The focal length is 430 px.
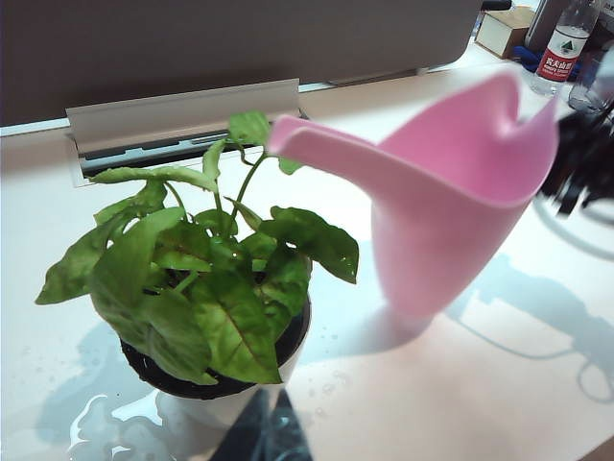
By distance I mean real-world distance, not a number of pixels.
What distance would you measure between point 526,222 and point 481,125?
27.9 cm

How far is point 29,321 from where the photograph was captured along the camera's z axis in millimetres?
453

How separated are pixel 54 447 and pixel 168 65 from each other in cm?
55.3

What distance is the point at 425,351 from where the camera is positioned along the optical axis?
470 mm

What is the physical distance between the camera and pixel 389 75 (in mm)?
954

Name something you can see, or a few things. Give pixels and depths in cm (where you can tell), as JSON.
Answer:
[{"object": "cardboard box", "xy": [504, 28], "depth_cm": 105.6}, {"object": "can", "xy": [451, 211], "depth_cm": 32.0}, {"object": "bottle", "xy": [568, 43], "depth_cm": 87.1}, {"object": "plant", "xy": [201, 288]}]

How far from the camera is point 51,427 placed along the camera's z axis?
0.381 metres

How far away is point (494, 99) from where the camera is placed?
1.360ft

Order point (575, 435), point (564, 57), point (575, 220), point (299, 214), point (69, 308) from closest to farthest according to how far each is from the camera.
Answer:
point (299, 214) < point (575, 435) < point (69, 308) < point (575, 220) < point (564, 57)

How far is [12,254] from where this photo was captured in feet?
1.681

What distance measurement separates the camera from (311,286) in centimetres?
51.9

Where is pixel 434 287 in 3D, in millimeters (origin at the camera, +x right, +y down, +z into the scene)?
(110, 52, 401)

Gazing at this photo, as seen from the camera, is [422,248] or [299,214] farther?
[422,248]

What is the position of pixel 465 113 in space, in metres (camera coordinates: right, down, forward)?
(0.145, -0.113, 0.420)

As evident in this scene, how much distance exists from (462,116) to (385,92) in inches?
20.00

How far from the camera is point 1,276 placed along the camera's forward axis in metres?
0.489

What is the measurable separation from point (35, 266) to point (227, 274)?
1.255 ft

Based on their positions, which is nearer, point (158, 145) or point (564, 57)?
point (158, 145)
